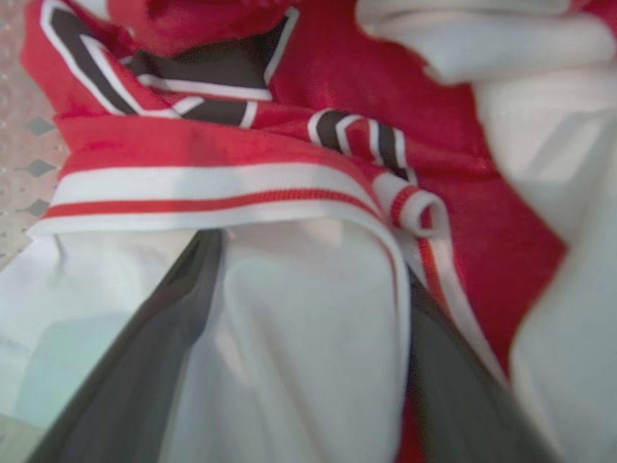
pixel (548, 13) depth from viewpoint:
2.7in
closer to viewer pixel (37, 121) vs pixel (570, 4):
Pixel (570, 4)
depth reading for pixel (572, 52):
2.8in
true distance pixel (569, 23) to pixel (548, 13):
0.2in
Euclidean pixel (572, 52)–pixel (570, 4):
0.4in
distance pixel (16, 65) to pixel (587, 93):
5.3in
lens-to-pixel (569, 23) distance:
2.8in
